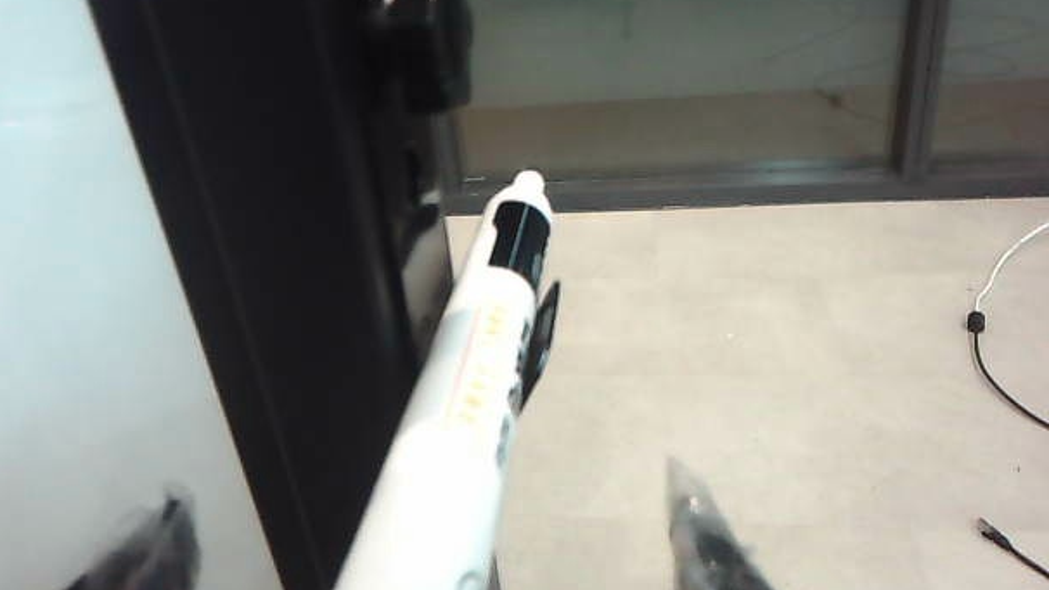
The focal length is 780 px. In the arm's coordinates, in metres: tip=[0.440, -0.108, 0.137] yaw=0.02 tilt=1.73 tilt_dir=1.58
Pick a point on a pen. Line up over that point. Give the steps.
Pen: pixel (469, 436)
Where the gripper would land: (431, 512)
Gap right in the picture ≈ 0.005 m
Gap up in the picture ≈ 0.004 m
Picture right, in the arm's axes = (cos(yaw), sin(yaw)) = (cos(0.02), sin(0.02)) = (1.000, 0.020)
Picture up, in the arm's axes = (-sin(yaw), cos(yaw)) = (-0.020, 1.000)
Move = gap right · picture right + gap up · picture up = 0.005 · (1.000, 0.020) + 0.004 · (-0.020, 1.000) = (0.005, 0.004) m
Target = tip + move = (0.440, -0.108) + (0.005, 0.004) = (0.445, -0.104) m
Distance to move = √(0.005² + 0.004²) = 0.006 m
Lined up before moving (within 0.02 m)? 0.006 < 0.02, so yes
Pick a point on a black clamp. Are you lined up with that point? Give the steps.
Black clamp: pixel (411, 9)
Where the gripper would land: (431, 512)
Gap right in the picture ≈ 0.002 m
Gap up in the picture ≈ 0.020 m
Picture right, in the arm's axes = (cos(yaw), sin(yaw)) = (cos(0.02), sin(0.02)) = (1.000, 0.020)
Picture up, in the arm's axes = (-sin(yaw), cos(yaw)) = (-0.020, 1.000)
Move = gap right · picture right + gap up · picture up = 0.002 · (1.000, 0.020) + 0.020 · (-0.020, 1.000) = (0.002, 0.020) m
Target = tip + move = (0.440, -0.108) + (0.002, 0.020) = (0.442, -0.088) m
Distance to move = √(0.002² + 0.020²) = 0.02010 m
Lined up (within 0.02 m)? 0.02010 ≥ 0.02, so no
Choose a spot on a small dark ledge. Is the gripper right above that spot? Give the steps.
Small dark ledge: pixel (542, 336)
Where the gripper would land: (431, 512)
Gap right in the picture ≈ 0.014 m
Gap up in the picture ≈ 0.033 m
Picture right, in the arm's axes = (cos(yaw), sin(yaw)) = (cos(0.02), sin(0.02)) = (1.000, 0.020)
Picture up, in the arm's axes = (-sin(yaw), cos(yaw)) = (-0.020, 1.000)
Move = gap right · picture right + gap up · picture up = 0.014 · (1.000, 0.020) + 0.033 · (-0.020, 1.000) = (0.013, 0.033) m
Target = tip + move = (0.440, -0.108) + (0.013, 0.033) = (0.453, -0.075) m
Distance to move = √(0.013² + 0.033²) = 0.035 m
Lined up (within 0.02 m)? 0.035 ≥ 0.02, so no
